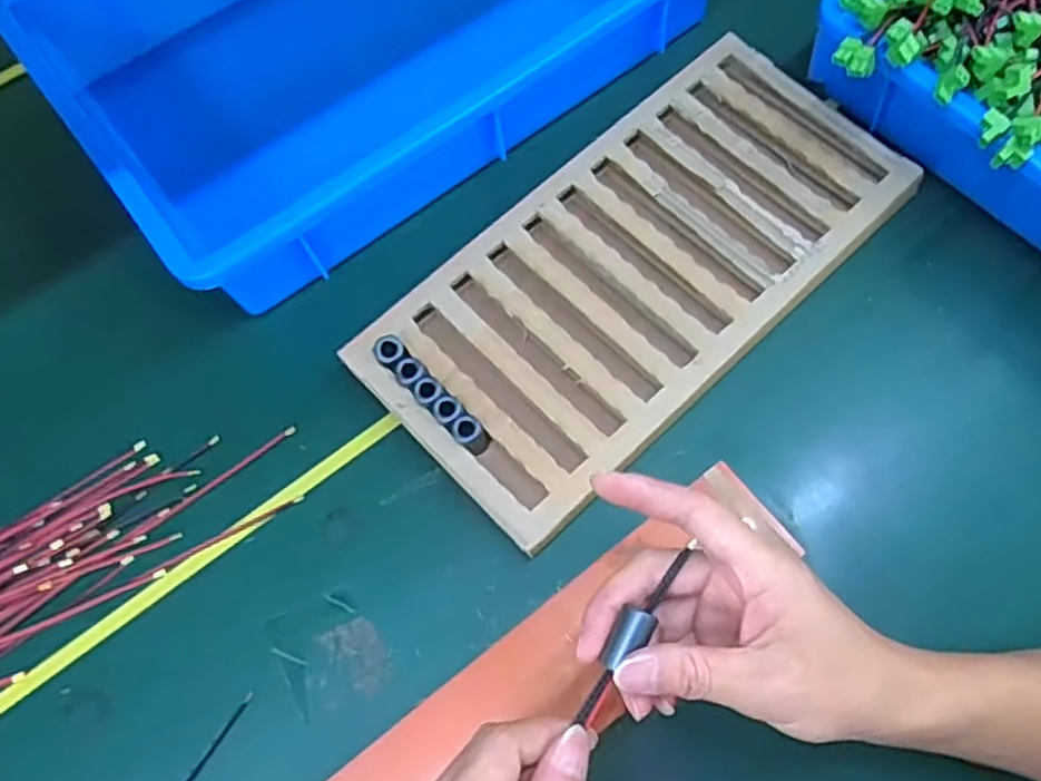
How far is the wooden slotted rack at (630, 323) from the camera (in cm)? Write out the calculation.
Edge pixels: (434, 458), (819, 98)
Physical span ≈ 34.5 cm
Span in the image = √((819 - 434)² + (458 - 98)²) = 527 px
Focal length ≈ 750 px
Depth = focal length · physical span / span in the image = 750 · 34.5 / 527 = 49.1 cm
